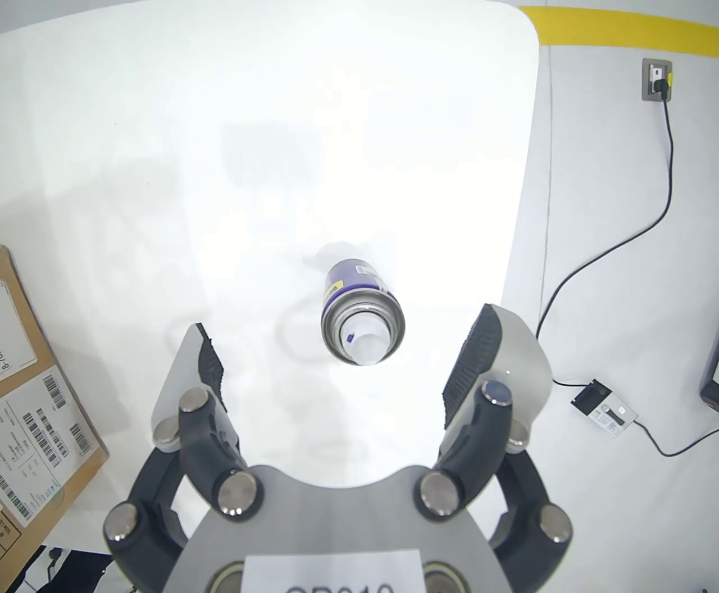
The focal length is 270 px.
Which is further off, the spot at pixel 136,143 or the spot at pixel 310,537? Looks like the spot at pixel 136,143.
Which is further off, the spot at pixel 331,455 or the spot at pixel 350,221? Looks like the spot at pixel 331,455.
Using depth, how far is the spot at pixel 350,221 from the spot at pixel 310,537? That's roughly 186mm.
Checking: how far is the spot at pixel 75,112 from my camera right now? I'd estimate 172mm.
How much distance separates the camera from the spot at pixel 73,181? 188mm or so.
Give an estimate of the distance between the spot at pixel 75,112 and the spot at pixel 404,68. Around 230mm, point to point.
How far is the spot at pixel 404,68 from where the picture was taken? Its depth is about 175mm.
